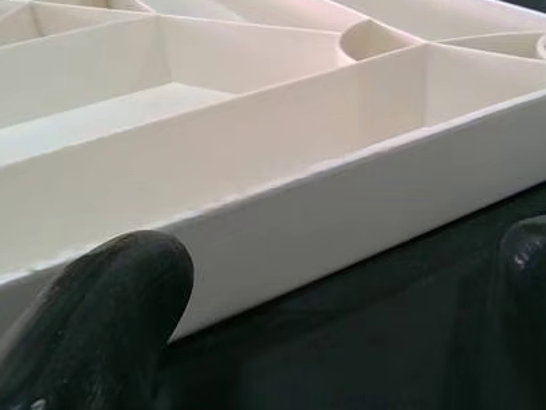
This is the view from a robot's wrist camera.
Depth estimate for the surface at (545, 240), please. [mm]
87
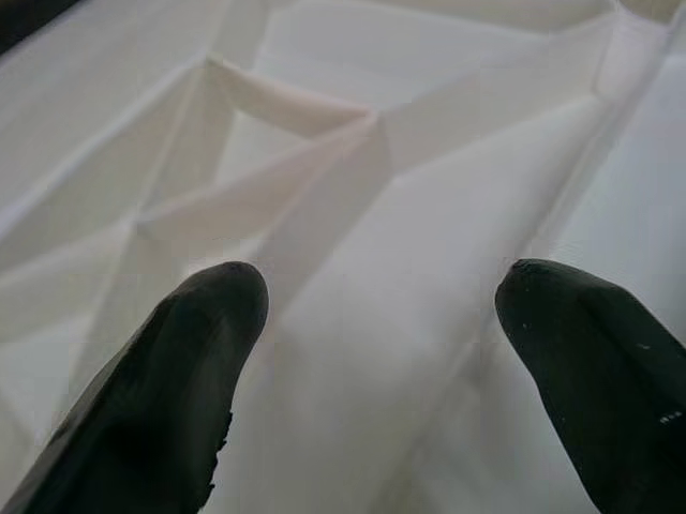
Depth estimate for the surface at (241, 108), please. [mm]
213
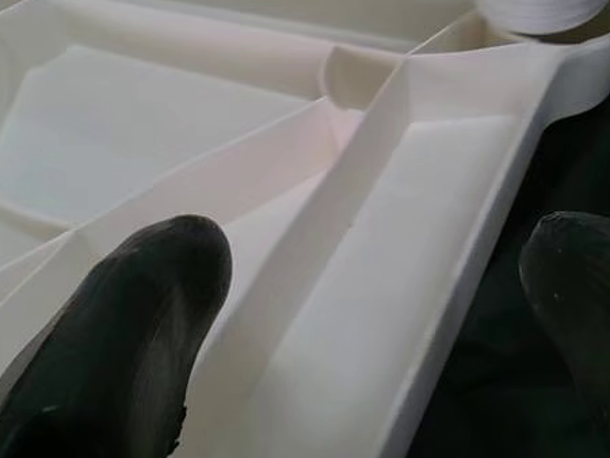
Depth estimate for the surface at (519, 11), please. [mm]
185
